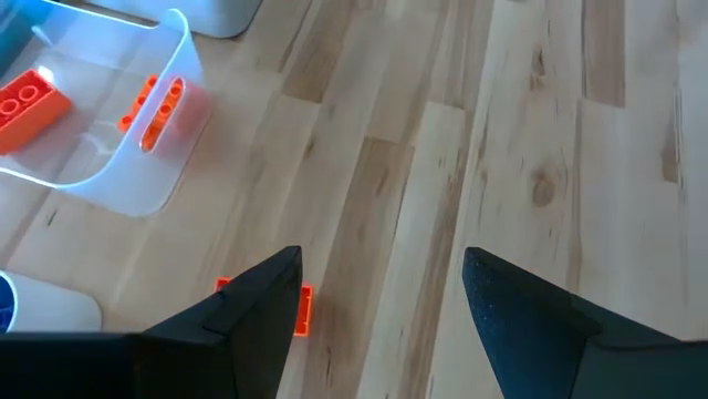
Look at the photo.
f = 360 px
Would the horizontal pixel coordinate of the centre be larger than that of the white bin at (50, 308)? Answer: yes
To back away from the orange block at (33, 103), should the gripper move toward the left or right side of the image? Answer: right
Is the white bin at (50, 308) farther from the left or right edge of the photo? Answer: right
